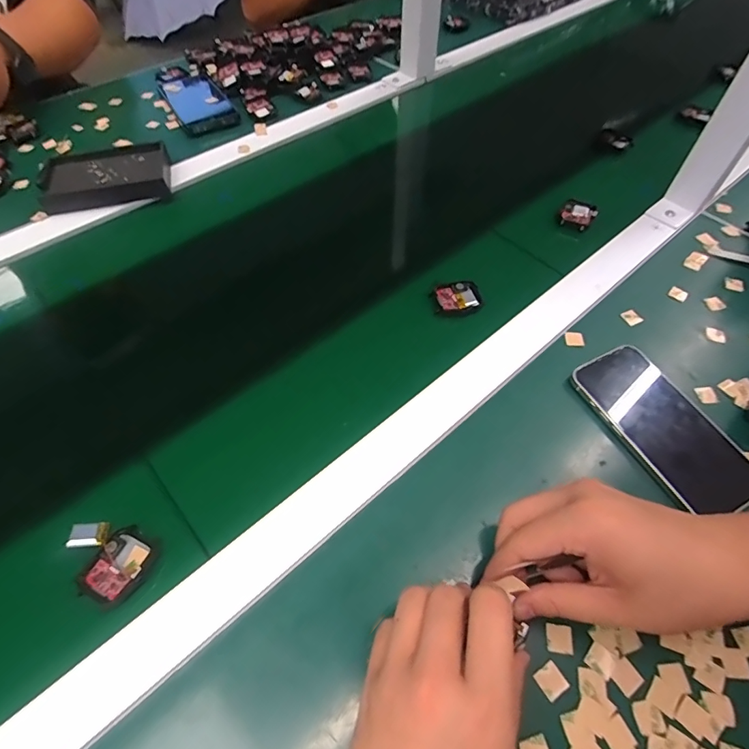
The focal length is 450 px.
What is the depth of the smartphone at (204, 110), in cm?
65.3
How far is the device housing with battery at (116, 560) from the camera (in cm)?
29.5
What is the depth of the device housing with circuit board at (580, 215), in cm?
51.1
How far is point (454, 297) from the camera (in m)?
0.432
